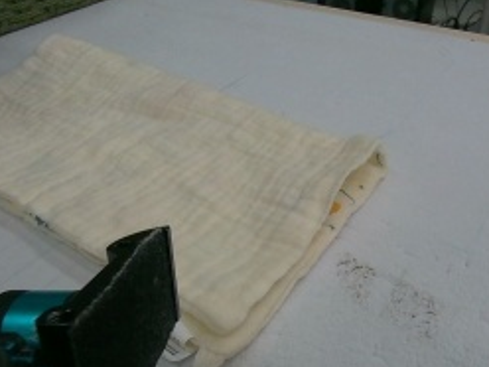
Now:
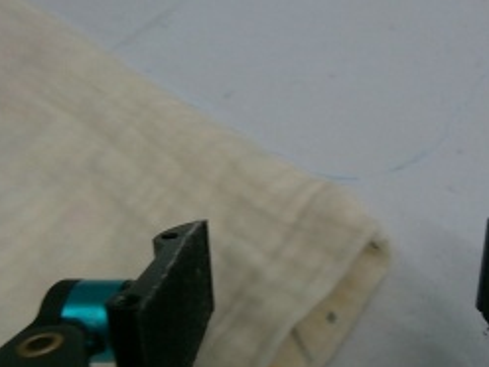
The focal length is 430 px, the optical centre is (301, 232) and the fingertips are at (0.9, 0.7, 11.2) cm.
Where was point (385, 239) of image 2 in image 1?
[384, 153]
